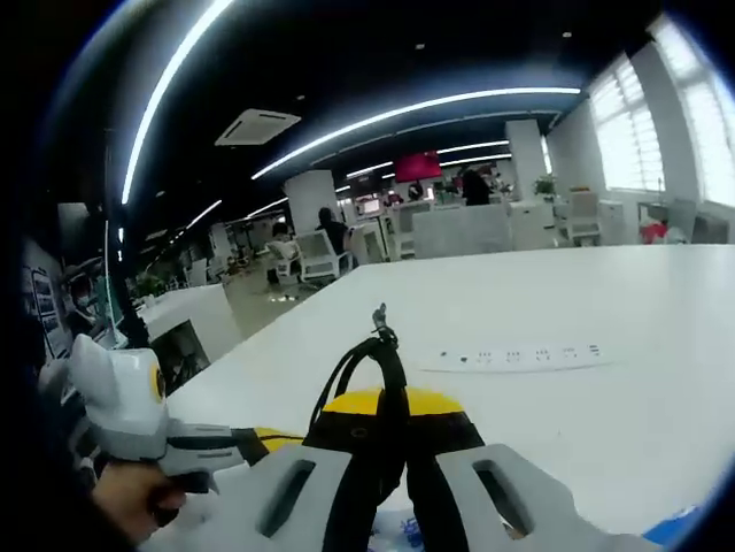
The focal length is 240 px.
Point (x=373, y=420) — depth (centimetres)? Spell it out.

eight centimetres

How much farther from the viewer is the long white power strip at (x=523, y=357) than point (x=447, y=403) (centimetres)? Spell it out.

twenty centimetres

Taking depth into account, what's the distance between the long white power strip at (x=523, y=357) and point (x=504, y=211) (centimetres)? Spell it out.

ninety centimetres

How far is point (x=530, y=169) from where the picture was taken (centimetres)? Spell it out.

four hundred nineteen centimetres

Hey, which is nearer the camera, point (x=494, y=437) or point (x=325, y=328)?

point (x=494, y=437)

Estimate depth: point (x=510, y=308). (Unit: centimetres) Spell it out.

forty-three centimetres

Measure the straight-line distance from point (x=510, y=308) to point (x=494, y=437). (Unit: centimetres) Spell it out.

twenty-nine centimetres

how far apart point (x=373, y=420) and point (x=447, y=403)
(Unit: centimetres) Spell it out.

three centimetres

